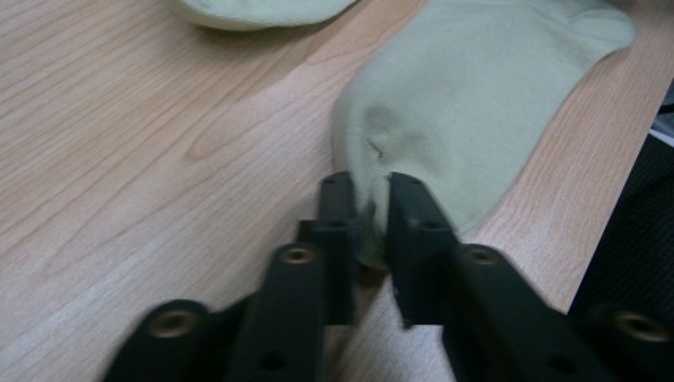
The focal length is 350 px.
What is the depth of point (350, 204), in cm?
8.3
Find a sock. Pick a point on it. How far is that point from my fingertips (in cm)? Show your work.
Where the fingertips would meet: pixel (366, 214), depth: about 11.4 cm
Sock: pixel (447, 105), depth: about 12.0 cm
Forward = object depth - fingertip depth = 12.0 - 11.4 = 0.6 cm
Right of the fingertips: about 2.9 cm
Down from the fingertips: about -3.7 cm
Distance = sqrt(forward^2 + right^2 + down^2) = sqrt(0.6^2 + 2.9^2 + (-3.7)^2) = 4.7 cm
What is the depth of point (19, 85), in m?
0.12
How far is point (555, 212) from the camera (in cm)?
12.4
